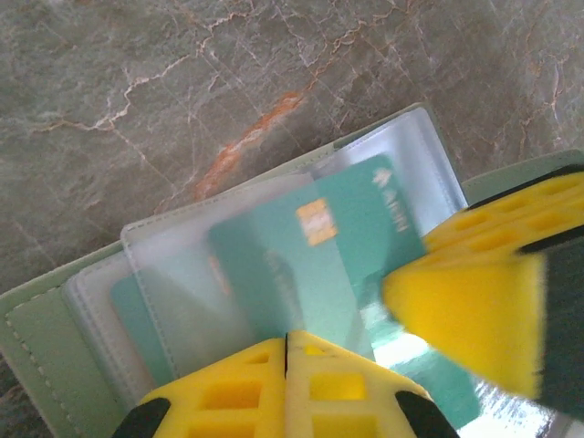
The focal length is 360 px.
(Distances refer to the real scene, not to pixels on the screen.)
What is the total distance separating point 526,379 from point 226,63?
114mm

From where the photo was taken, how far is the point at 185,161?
10.0 centimetres

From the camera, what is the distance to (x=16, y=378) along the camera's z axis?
0.243 ft

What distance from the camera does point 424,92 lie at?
0.528ft

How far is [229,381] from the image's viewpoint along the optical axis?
0.071 metres

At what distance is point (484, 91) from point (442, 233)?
0.119 m

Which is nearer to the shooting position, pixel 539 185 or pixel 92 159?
pixel 92 159

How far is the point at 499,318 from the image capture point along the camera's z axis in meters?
0.078

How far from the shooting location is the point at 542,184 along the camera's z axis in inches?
4.32

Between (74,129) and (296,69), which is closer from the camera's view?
(74,129)

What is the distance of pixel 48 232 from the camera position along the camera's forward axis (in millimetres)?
82

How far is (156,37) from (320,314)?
0.090 meters

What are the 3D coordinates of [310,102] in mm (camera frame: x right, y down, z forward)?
(8, -41, 126)

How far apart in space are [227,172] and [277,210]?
0.022 m

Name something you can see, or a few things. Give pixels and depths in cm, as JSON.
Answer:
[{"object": "card holder", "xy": [36, 338], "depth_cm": 7.6}, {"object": "green card", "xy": [365, 219], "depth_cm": 10.2}]

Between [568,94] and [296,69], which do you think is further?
[568,94]

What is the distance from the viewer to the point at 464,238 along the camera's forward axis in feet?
0.329

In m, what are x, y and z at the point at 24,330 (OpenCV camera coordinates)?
(-0.056, 0.023, 0.075)
